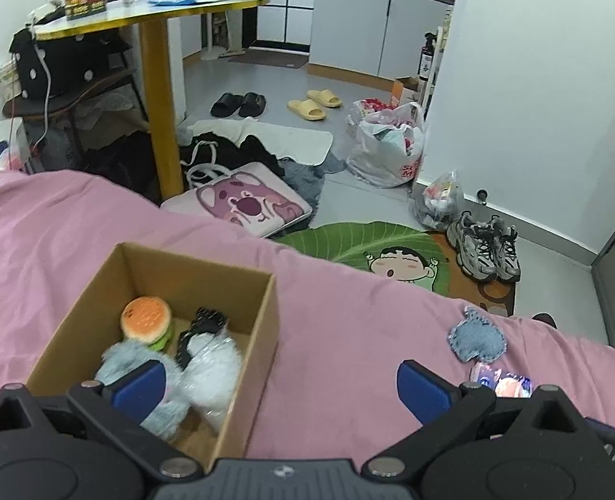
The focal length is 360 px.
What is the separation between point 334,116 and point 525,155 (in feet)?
3.183

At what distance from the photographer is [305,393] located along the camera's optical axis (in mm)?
302

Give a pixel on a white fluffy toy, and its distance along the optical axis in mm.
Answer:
(213, 371), 245 mm

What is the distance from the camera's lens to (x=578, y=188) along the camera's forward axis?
1043 mm

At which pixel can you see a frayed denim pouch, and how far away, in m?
(476, 337), 0.337 m

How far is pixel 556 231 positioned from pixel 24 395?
1.573 metres

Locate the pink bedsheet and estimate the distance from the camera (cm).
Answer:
(0, 271), 34.6 cm

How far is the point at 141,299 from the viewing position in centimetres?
31.5

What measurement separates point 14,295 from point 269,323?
0.336 m

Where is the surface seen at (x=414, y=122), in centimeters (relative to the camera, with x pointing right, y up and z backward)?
(42.1, 50.1, -128.1)

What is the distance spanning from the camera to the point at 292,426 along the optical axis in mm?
278

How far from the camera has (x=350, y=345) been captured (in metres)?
0.341

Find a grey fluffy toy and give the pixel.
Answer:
(119, 366)

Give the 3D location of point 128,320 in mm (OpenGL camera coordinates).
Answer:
(-165, -63, -292)

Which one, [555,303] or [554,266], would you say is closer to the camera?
[555,303]

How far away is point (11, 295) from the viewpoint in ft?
1.064

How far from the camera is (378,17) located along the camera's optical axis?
183.8cm

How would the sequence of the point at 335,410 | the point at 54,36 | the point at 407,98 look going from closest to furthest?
the point at 335,410
the point at 54,36
the point at 407,98

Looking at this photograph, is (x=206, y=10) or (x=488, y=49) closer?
(x=206, y=10)

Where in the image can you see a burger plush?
(147, 325)

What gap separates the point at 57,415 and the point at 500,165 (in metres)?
1.368

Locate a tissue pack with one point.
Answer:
(504, 383)

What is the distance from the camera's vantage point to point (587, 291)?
1089 mm
